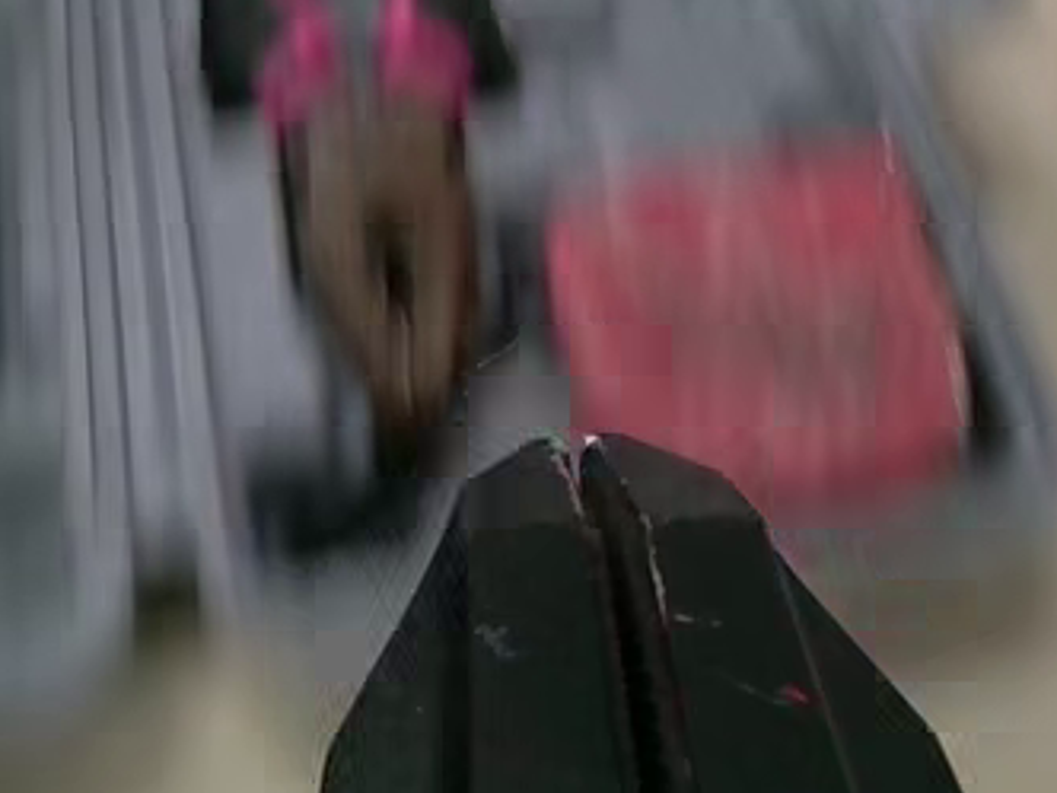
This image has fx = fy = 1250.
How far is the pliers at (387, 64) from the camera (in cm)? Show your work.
Real size ≈ 4.9 cm
Endpoints: (209, 90), (508, 48)
Size in pixels = √((508 − 209)² + (90 − 48)²) = 302 px
Depth = focal length × real size / size in pixels = 1250 × 4.9 / 302 = 20.3 cm
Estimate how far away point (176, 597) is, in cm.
16.8
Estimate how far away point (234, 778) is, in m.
0.160
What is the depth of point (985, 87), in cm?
21.3
